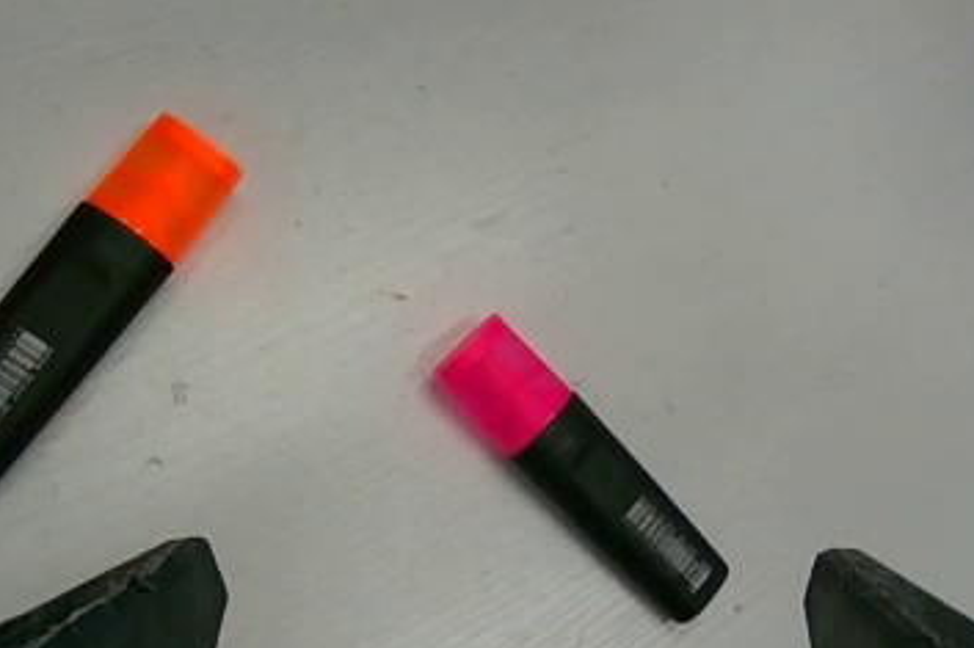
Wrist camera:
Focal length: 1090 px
Query: If a plan requires the orange-capped highlighter at (122, 238) to be right of the gripper in the camera view, is that requirement met?
Result: no
Query: To make the centring error on the orange-capped highlighter at (122, 238) worse, should the camera be rotated right or left?
Result: right
